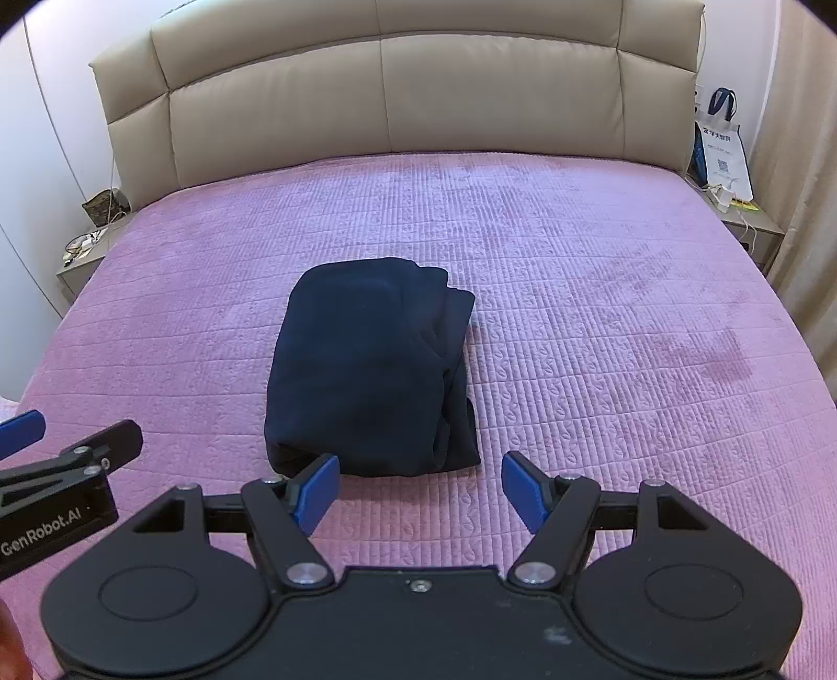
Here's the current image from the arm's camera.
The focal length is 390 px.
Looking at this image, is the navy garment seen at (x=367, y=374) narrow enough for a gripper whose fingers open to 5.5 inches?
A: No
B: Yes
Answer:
A: No
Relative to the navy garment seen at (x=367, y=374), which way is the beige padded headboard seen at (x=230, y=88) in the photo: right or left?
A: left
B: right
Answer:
A: left
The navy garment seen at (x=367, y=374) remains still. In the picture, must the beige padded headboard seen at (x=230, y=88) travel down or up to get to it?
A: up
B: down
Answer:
B: down
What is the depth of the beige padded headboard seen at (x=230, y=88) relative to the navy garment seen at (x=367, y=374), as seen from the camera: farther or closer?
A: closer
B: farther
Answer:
B: farther
